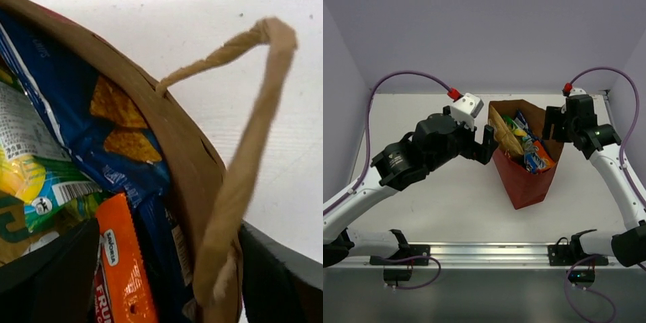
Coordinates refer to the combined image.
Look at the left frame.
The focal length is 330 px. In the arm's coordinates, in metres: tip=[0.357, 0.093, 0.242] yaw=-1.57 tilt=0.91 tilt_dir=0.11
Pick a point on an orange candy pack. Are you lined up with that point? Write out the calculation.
Orange candy pack: pixel (130, 310)
Spot straight below the gripper: (179, 209)
Offset right in the image: about -0.026 m
Offset up in the image: about -0.057 m
Image right, in the arm's axes = (cos(yaw), sin(yaw)) = (cos(-1.57), sin(-1.57)) = (0.001, -1.000)
Image up, in the arm's axes = (-sin(yaw), cos(yaw)) = (1.000, 0.001)
Move = offset right * image right + offset up * image up = -0.026 * (0.001, -1.000) + (-0.057) * (1.000, 0.001) = (-0.057, 0.026) m
New position = tip + move = (0.357, 0.093) + (-0.057, 0.026) = (0.300, 0.119) m
Length of the move = sqrt((-0.057)^2 + 0.026^2) = 0.063 m
Lined up (within 0.02 m)? 0.063 >= 0.02, so no
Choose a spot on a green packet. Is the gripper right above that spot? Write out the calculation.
Green packet: pixel (18, 140)
Spot straight below the gripper: (179, 209)
Offset right in the image: about -0.092 m
Offset up in the image: about 0.042 m
Image right, in the arm's axes = (cos(yaw), sin(yaw)) = (cos(-1.57), sin(-1.57)) = (0.001, -1.000)
Image up, in the arm's axes = (-sin(yaw), cos(yaw)) = (1.000, 0.001)
Move = offset right * image right + offset up * image up = -0.092 * (0.001, -1.000) + 0.042 * (1.000, 0.001) = (0.042, 0.092) m
New position = tip + move = (0.357, 0.093) + (0.042, 0.092) = (0.399, 0.185) m
Length of the move = sqrt(0.042^2 + 0.092^2) = 0.101 m
Lined up (within 0.02 m)? 0.101 >= 0.02, so no
